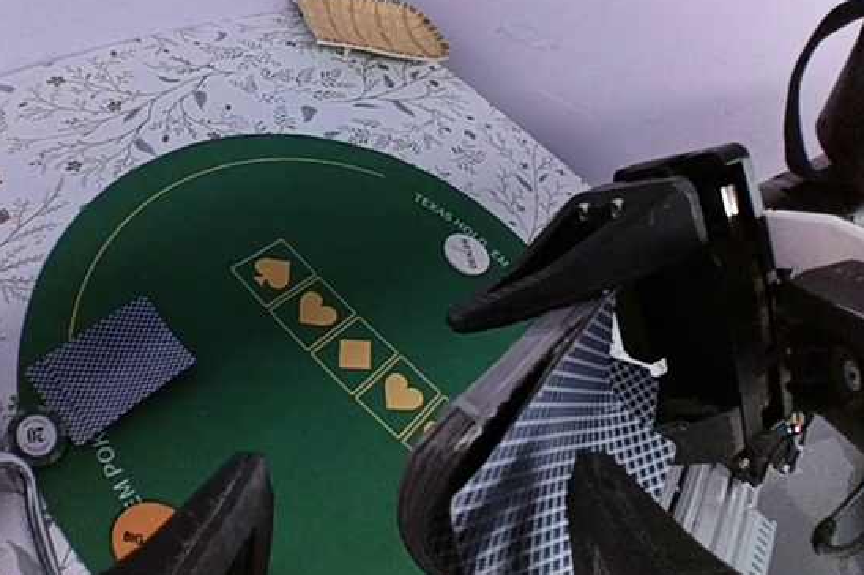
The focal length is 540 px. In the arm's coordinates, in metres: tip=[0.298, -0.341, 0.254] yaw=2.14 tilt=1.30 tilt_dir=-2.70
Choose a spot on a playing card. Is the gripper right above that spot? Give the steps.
Playing card: pixel (93, 380)
Going straight down, the gripper lands at: (421, 480)
Gap right in the picture ≈ -0.121 m
Gap up in the picture ≈ 0.104 m
Picture right, in the arm's axes = (cos(yaw), sin(yaw)) = (cos(2.14), sin(2.14)) = (-0.539, 0.842)
Picture up, in the arm's axes = (-sin(yaw), cos(yaw)) = (-0.842, -0.539)
Move = gap right · picture right + gap up · picture up = -0.121 · (-0.539, 0.842) + 0.104 · (-0.842, -0.539) = (-0.022, -0.158) m
New position = tip + move = (0.298, -0.341) + (-0.022, -0.158) = (0.276, -0.499) m
Distance to move = √((-0.022)² + (-0.158)²) = 0.160 m
Lined up (within 0.02 m)? 0.160 ≥ 0.02, so no
